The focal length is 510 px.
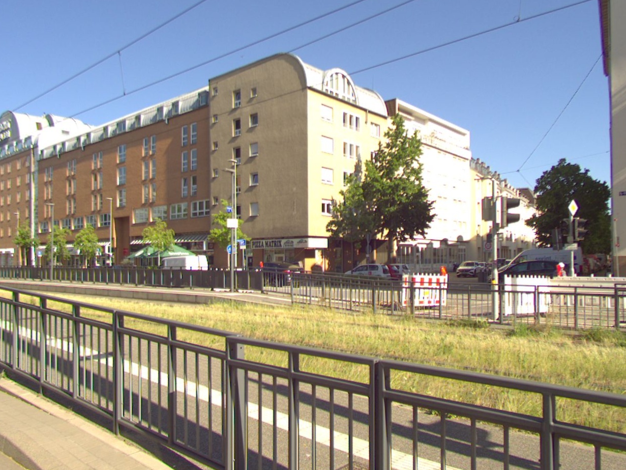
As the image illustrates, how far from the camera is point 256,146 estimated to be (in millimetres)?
47367

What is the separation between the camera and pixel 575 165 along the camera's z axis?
2179 inches

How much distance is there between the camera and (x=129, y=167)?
62.3 m

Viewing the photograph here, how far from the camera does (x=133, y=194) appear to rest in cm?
6169

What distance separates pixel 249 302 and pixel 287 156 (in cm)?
3034

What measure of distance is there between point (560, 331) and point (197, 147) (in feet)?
158

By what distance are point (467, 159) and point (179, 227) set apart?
133ft

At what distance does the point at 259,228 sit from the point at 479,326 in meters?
36.4

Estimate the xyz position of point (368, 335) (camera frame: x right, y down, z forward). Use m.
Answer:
(1.09, 1.92, 10.00)

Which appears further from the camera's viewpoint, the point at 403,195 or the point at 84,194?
the point at 84,194

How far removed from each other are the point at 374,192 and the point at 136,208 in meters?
31.7

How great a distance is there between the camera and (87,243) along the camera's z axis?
184 feet

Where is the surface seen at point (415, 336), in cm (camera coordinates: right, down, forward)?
(194, 188, 968)

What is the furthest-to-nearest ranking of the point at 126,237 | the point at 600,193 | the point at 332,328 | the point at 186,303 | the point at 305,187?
the point at 126,237 → the point at 600,193 → the point at 305,187 → the point at 186,303 → the point at 332,328

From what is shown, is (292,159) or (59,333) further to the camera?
(292,159)

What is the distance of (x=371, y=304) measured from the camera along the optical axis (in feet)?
50.6

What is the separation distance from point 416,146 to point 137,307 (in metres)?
34.3

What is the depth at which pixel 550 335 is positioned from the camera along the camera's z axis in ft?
32.5

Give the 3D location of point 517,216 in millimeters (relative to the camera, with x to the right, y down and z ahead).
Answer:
(4993, -447, 12688)

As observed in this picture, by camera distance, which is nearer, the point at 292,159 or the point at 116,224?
the point at 292,159

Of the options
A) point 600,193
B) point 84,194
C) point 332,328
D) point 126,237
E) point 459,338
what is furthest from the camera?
point 84,194

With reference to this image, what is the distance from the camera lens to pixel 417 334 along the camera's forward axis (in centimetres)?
1016

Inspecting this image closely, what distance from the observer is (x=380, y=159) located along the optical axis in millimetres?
46734
